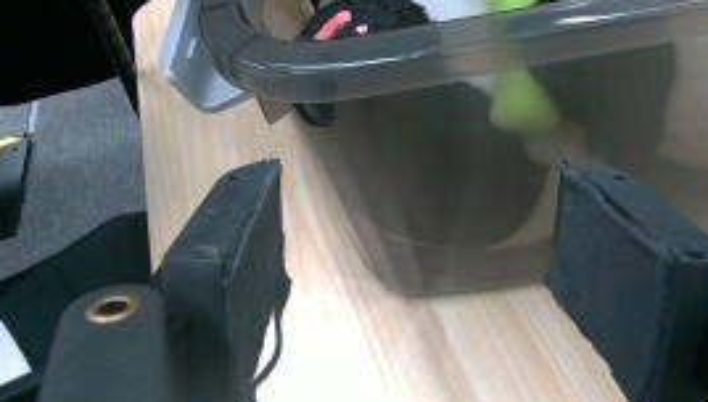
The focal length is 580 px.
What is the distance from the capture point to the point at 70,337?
6.4cm

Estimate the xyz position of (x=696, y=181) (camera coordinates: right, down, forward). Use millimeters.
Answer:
(103, -6, 169)

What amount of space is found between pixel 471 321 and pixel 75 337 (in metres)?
0.17

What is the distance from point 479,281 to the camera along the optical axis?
209 millimetres

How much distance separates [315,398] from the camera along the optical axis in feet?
0.68

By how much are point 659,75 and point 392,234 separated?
89 millimetres

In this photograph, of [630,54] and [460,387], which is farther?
[460,387]

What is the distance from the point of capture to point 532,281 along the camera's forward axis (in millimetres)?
213

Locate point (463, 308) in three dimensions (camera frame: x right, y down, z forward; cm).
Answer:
(4.1, 4.0, 21.8)

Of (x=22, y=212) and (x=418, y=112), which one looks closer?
(x=418, y=112)

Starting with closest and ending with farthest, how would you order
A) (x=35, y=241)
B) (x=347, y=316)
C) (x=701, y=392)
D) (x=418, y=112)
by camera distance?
1. (x=701, y=392)
2. (x=418, y=112)
3. (x=347, y=316)
4. (x=35, y=241)

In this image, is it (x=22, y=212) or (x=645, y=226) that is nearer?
(x=645, y=226)

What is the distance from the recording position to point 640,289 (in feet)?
0.25

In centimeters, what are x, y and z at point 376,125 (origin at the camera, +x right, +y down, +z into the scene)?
(0.6, -1.9, 14.3)

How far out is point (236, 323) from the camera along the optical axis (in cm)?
7.5

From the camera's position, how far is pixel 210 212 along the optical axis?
0.276ft

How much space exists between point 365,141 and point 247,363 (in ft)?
0.26

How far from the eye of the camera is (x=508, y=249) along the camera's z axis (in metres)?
0.19

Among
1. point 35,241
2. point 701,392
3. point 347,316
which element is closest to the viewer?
point 701,392

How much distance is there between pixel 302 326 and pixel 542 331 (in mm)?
90

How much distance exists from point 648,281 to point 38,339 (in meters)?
0.32

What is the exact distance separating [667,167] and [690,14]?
0.214 ft

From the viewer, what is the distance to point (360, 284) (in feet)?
0.77
